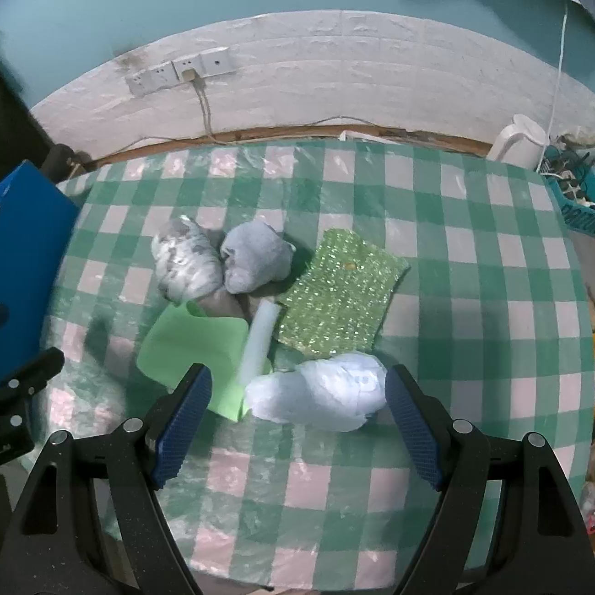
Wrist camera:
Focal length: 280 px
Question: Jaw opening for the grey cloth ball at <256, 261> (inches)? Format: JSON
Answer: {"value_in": 2}

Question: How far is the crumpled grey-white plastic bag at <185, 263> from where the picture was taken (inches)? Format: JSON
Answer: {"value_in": 8}

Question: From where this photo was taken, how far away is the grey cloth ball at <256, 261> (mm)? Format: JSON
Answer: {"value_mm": 188}

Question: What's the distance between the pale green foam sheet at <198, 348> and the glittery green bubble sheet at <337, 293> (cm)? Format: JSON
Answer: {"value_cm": 11}

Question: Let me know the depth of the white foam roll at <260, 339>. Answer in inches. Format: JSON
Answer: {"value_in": 8}

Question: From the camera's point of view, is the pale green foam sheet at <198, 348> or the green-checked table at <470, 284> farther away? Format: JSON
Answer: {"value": "green-checked table"}

